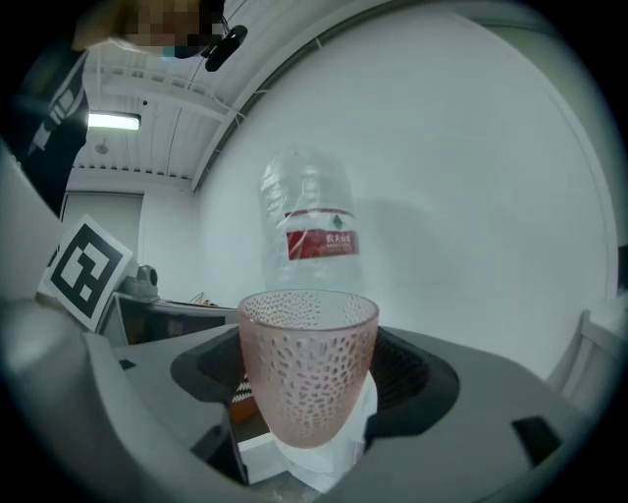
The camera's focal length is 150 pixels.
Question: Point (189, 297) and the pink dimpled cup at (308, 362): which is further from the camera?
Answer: For point (189, 297) versus the pink dimpled cup at (308, 362), the deeper object is point (189, 297).

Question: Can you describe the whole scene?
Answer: A fisheye view shows a pink, dimpled cup at the gripper, with a large clear bottle with a red and white label behind it. A plain white wall fills much of the background, and a black and white square marker is on the left. At the upper left, part of a person in dark clothing is visible beneath a ceiling with a bright light.

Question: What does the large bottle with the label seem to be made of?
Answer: It seems to be made of clear plastic.

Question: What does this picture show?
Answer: It shows a pink patterned cup between the dark jaws of a gripper, with a big clear bottle in front of a white wall.

